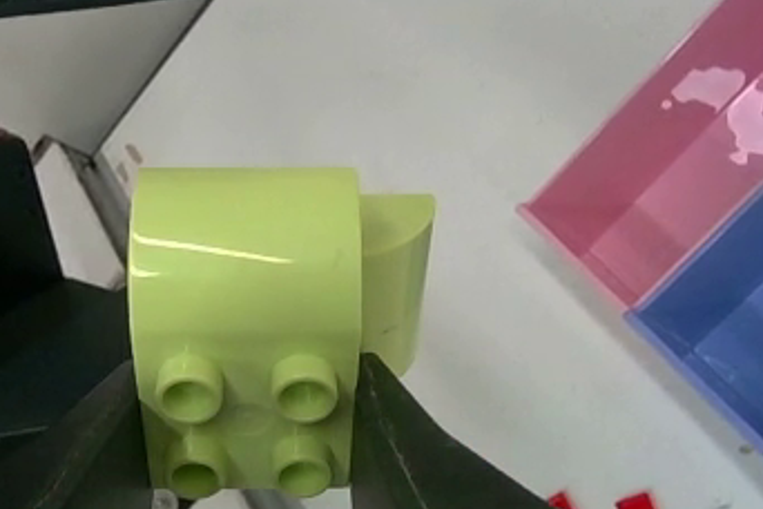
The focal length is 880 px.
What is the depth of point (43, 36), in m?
0.787
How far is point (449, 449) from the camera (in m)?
0.099
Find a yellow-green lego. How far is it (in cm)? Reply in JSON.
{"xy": [268, 273], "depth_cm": 12.0}
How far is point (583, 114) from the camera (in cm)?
48.2
